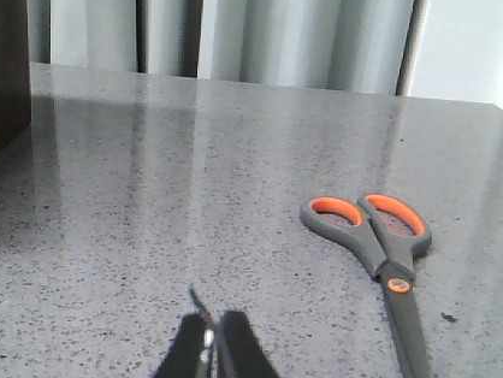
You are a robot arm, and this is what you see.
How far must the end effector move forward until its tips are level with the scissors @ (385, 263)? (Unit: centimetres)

19

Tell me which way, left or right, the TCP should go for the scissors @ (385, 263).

right

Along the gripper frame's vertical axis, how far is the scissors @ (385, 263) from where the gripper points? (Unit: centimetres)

8 down

